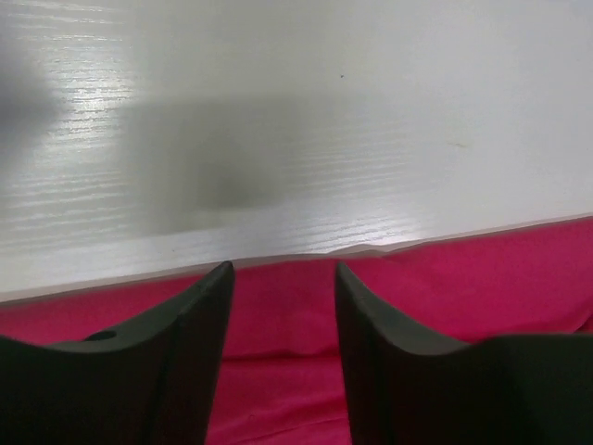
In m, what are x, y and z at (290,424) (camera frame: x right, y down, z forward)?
(-0.004, 0.122, 0.222)

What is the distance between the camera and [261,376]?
202 mm

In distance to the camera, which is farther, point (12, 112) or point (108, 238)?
point (108, 238)

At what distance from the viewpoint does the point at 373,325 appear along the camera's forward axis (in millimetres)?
83

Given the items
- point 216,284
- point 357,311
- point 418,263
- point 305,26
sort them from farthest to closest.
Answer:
point 418,263
point 305,26
point 216,284
point 357,311

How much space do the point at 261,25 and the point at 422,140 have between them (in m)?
0.094

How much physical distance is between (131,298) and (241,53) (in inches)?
4.61

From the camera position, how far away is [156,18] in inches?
5.10

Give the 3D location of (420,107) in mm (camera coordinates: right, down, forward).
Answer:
(60, -58, 175)

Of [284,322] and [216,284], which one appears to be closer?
[216,284]

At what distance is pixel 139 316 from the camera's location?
0.090 meters

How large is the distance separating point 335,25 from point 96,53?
0.303ft

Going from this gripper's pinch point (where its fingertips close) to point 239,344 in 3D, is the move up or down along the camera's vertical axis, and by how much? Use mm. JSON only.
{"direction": "down", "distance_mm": 46}

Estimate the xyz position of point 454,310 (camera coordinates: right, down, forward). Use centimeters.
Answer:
(10.2, 5.4, 23.4)

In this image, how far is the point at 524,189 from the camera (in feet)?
0.715

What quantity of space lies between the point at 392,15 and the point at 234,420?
21.9 cm

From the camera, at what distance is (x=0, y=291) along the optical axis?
5.91 inches

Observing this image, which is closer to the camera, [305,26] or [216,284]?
[216,284]

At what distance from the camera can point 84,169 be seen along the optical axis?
14.2 cm

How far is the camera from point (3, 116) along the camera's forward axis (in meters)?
0.127

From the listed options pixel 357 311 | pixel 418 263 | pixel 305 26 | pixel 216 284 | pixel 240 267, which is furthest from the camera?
pixel 418 263

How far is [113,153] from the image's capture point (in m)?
0.143

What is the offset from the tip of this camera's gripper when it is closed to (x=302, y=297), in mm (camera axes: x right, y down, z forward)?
(9, 21, 44)

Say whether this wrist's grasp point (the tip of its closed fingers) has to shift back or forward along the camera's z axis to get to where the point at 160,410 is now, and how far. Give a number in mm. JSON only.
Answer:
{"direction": "back", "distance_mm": 78}

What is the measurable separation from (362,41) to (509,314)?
212 millimetres

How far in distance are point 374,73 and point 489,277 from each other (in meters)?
0.154

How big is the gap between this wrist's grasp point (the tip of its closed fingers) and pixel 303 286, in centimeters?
4.6
